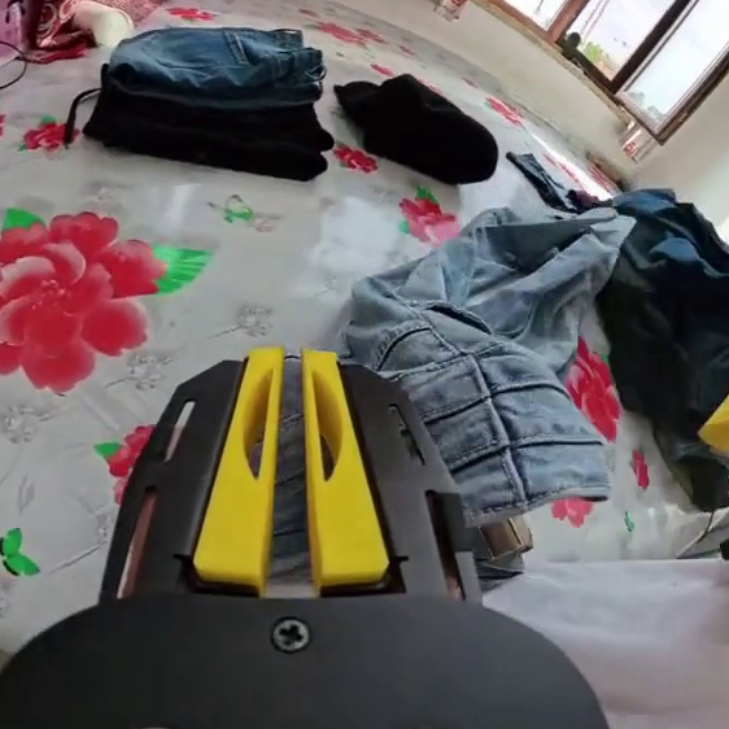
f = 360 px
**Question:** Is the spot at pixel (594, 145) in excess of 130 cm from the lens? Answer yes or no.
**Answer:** yes

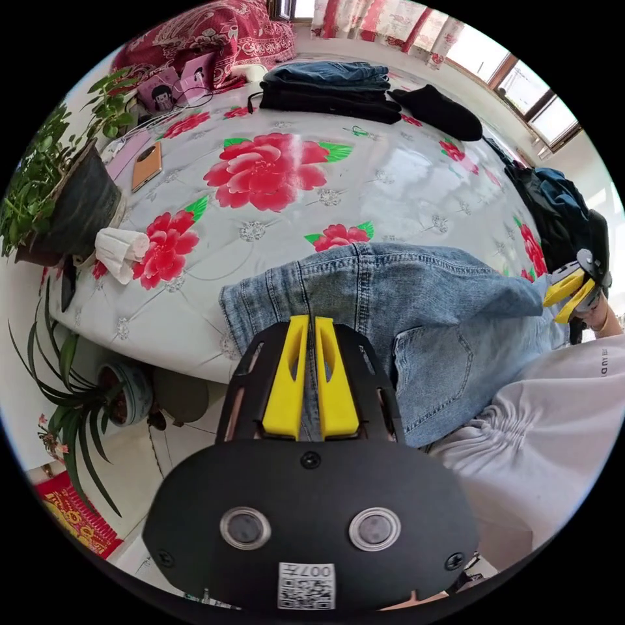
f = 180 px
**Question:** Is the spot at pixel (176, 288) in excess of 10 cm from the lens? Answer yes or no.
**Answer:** yes

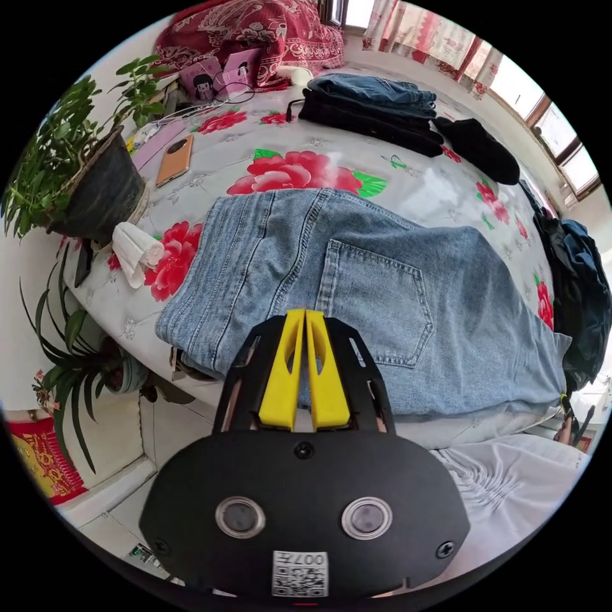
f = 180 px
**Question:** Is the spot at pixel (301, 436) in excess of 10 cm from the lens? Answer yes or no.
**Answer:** no

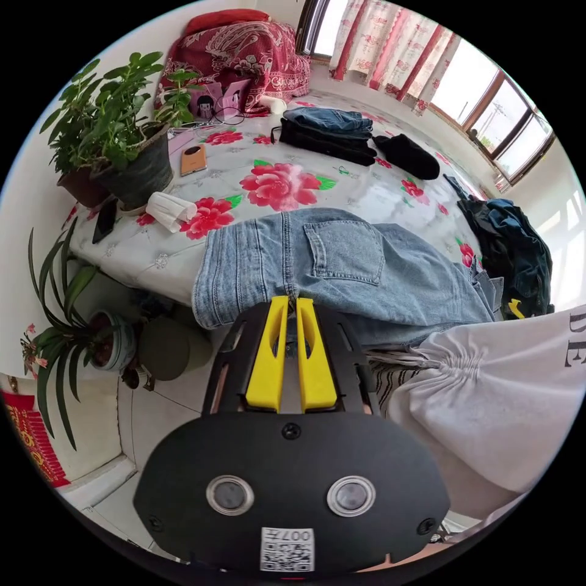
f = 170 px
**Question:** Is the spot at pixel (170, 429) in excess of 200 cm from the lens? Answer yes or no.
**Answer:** no

